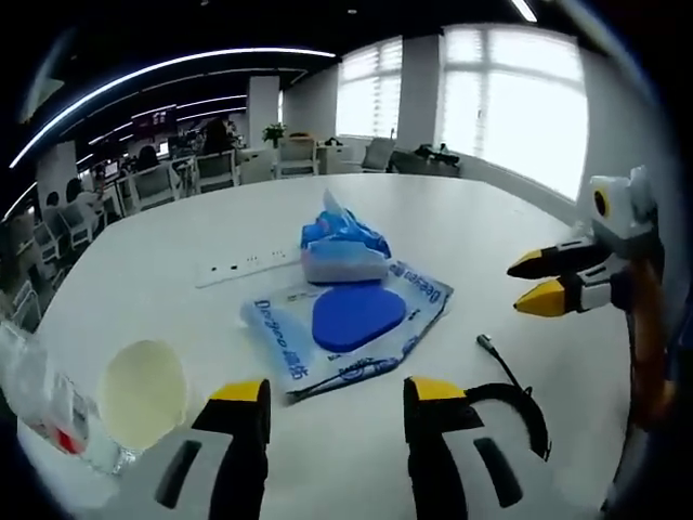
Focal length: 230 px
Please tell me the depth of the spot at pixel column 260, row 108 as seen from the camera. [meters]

About 4.224 m

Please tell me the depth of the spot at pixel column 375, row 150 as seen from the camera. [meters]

About 2.505 m

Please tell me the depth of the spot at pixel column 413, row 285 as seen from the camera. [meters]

About 0.288 m

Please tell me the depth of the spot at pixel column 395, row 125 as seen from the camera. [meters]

About 2.769 m

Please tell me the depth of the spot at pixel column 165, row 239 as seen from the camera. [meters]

About 0.397 m

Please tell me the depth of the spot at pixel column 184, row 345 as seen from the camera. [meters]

About 0.197 m

